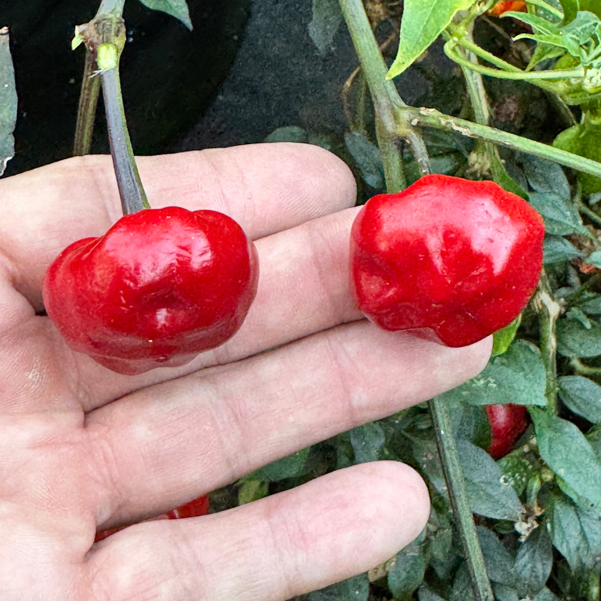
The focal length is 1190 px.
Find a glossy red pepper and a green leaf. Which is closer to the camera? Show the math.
Glossy red pepper: pixel (152, 288), depth: about 19.7 cm
Green leaf: pixel (506, 380), depth: about 23.4 cm
Comparison: 19.7 < 23.4
Closer: glossy red pepper
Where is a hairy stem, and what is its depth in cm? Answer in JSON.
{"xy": [122, 145], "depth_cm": 20.2}
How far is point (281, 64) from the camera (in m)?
0.316
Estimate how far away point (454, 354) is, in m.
0.234
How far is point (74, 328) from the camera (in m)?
0.203
